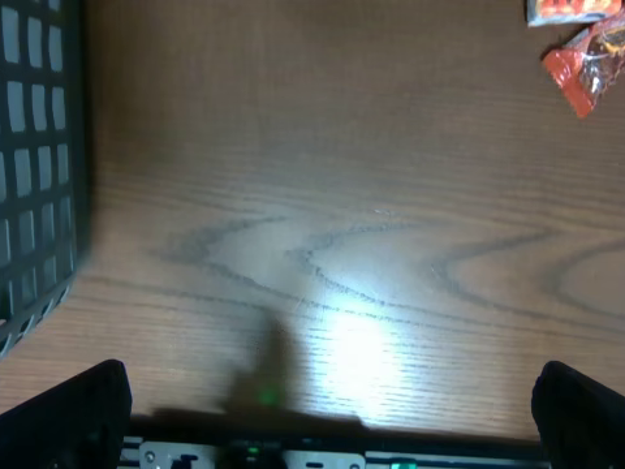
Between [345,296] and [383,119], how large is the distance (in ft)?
0.48

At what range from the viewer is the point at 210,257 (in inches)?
13.91

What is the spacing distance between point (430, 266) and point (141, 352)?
0.26 m

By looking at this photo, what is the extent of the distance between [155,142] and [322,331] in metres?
0.20

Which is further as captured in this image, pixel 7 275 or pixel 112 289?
pixel 112 289

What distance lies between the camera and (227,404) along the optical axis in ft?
1.27

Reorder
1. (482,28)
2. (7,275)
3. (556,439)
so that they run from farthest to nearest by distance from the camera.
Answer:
(482,28) → (7,275) → (556,439)

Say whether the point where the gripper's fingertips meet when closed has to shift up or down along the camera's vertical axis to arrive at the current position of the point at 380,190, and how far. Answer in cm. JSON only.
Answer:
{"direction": "up", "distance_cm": 6.8}

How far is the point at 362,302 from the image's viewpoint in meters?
0.36

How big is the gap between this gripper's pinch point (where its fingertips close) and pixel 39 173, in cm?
25.4

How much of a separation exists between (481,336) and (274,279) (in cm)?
18.6

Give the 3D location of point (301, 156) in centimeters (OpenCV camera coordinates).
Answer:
(-0.8, -6.0, 32.9)

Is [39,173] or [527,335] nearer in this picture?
[39,173]

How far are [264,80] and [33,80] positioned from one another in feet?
0.48

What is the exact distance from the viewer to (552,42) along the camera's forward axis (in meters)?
0.30

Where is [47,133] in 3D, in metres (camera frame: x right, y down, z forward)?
(-0.167, -0.064, 0.272)

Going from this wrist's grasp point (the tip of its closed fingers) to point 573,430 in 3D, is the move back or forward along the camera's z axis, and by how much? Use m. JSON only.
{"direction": "back", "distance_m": 0.017}

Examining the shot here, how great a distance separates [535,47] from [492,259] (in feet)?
0.54

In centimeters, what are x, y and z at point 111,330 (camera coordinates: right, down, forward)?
(-17.5, 8.3, 37.4)

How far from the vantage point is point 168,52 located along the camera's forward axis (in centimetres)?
31.4

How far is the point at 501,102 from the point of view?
312 mm

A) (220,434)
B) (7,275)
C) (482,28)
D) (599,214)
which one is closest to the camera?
(7,275)

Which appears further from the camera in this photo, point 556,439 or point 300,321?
point 300,321

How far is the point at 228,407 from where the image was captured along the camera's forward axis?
0.39 metres

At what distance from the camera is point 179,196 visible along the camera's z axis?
13.43 inches

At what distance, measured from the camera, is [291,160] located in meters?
0.33

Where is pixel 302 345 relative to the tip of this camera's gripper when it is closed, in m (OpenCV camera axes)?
(-0.011, 0.063, 0.275)
